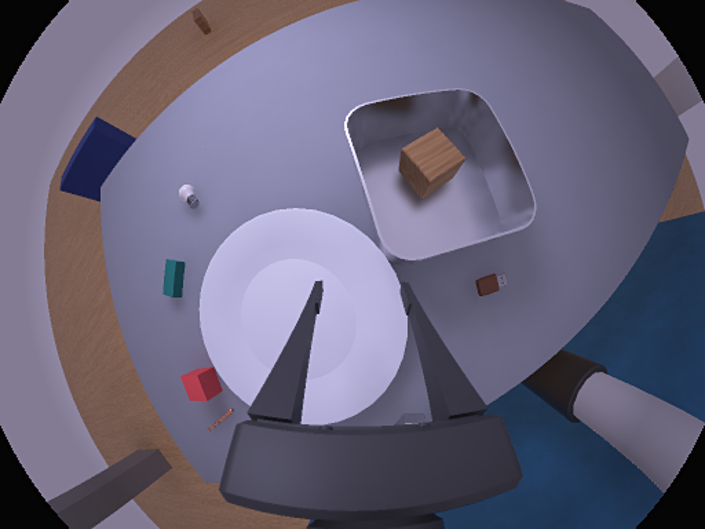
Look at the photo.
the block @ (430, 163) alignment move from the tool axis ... 60 mm right, then 86 mm up
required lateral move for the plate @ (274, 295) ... left
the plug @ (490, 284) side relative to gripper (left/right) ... right
